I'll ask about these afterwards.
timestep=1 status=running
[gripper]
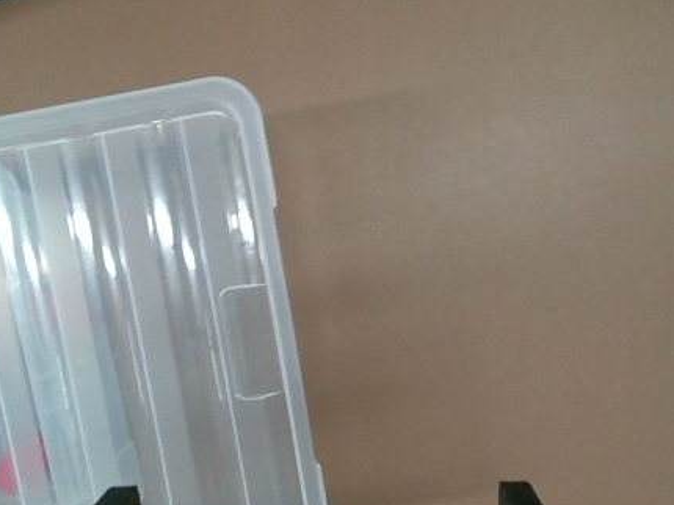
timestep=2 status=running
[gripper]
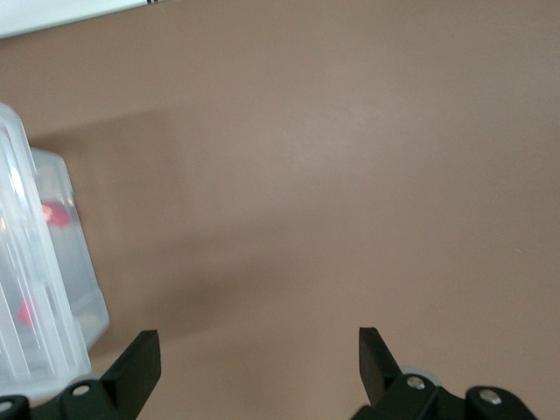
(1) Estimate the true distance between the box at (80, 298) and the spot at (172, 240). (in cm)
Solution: 18.3
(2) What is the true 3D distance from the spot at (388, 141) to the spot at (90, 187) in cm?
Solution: 55.1
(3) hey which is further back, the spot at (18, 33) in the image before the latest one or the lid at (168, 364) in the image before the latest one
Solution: spot at (18, 33) in the image before the latest one
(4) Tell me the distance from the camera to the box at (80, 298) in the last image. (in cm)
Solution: 58.3
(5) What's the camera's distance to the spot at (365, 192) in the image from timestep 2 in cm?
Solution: 61.8
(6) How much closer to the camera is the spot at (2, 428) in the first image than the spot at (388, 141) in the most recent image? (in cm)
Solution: 10.3
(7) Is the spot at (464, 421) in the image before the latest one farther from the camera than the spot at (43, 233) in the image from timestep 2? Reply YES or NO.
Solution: YES
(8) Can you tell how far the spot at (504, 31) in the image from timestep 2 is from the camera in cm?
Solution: 58.8
